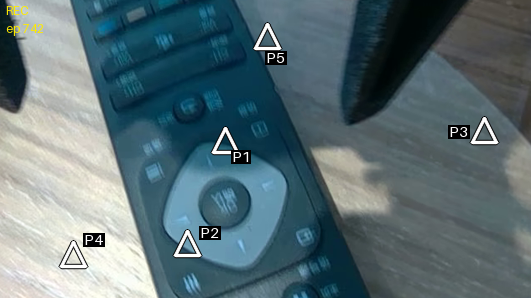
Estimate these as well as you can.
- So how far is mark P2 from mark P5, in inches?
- 2.8 inches
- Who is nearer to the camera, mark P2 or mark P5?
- mark P2
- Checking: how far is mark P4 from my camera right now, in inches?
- 6.5 inches
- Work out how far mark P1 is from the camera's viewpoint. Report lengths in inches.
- 5.7 inches
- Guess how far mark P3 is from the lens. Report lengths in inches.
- 6.5 inches
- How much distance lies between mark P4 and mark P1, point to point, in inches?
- 2.4 inches
